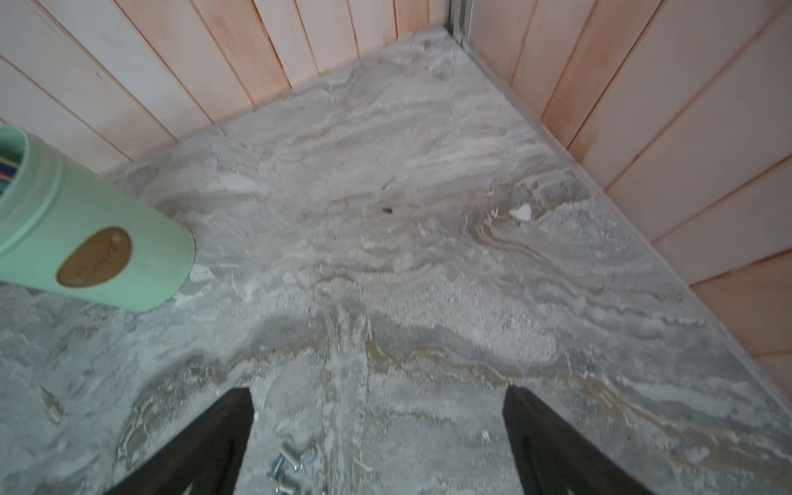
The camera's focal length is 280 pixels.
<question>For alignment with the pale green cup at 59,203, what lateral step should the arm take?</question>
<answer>Something like 23.6 centimetres to the left.</answer>
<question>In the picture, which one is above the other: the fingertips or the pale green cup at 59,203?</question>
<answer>In the picture, the pale green cup at 59,203 is above the fingertips.</answer>
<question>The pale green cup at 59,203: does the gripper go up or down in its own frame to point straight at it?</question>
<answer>Move up.</answer>
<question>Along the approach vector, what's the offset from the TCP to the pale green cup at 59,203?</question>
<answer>12.8 centimetres forward.</answer>
